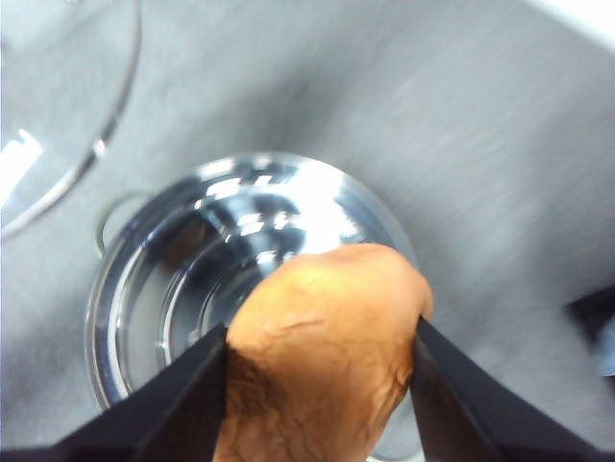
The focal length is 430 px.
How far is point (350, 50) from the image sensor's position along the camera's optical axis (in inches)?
22.19

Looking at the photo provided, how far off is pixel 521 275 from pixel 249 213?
280mm

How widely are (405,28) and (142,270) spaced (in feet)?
1.458

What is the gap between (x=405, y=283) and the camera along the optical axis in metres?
0.111

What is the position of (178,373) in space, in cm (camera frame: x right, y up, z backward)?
(-2.9, -3.0, -9.2)

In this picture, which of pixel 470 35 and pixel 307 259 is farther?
pixel 470 35

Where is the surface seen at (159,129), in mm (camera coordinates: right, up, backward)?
(-194, 125, -542)

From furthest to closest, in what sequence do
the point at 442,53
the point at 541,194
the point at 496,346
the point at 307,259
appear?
the point at 442,53 > the point at 541,194 > the point at 496,346 > the point at 307,259

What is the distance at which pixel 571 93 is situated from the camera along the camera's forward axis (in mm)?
515

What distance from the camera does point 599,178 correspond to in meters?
0.474

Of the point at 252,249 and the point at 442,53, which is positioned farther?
the point at 442,53

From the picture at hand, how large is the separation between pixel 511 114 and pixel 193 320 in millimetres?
422

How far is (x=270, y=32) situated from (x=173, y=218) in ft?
1.124

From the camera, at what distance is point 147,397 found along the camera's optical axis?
83 mm

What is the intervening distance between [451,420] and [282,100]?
50.5 cm

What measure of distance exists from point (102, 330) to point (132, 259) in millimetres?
59

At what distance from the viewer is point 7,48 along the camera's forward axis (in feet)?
2.000

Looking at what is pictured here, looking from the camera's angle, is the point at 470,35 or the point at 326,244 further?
the point at 470,35

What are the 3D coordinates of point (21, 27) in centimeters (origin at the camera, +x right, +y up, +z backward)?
(-42.3, 29.1, -62.2)

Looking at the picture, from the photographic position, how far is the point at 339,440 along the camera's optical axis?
3.75 inches

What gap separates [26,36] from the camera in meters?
0.615

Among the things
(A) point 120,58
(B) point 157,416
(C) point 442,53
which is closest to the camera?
(B) point 157,416

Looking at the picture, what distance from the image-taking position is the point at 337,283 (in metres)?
0.101
